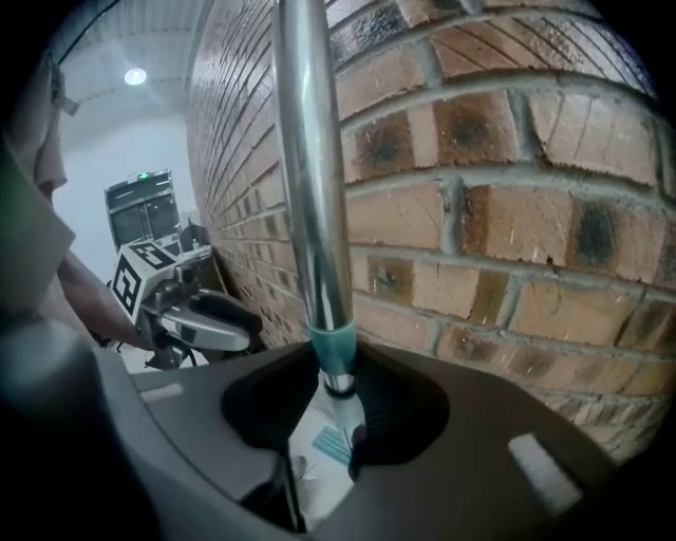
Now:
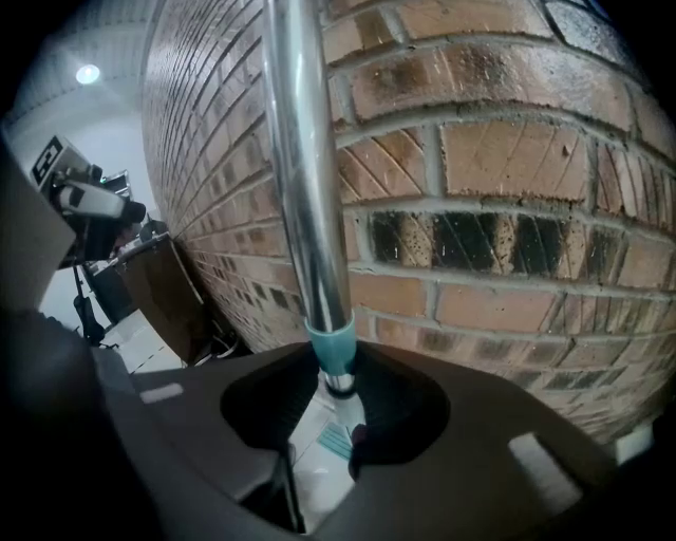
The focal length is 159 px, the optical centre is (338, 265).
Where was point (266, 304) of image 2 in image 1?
hidden
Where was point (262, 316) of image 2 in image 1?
hidden
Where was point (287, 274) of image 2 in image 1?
hidden
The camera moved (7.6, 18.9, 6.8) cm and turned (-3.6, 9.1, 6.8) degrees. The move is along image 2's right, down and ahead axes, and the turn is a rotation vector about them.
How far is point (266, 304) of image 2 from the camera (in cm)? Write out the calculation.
In image 1: hidden, so can't triangulate
Depth by eye ~ 37.3 cm
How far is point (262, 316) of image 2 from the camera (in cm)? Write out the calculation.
In image 1: hidden, so can't triangulate
Depth by eye ~ 44.9 cm
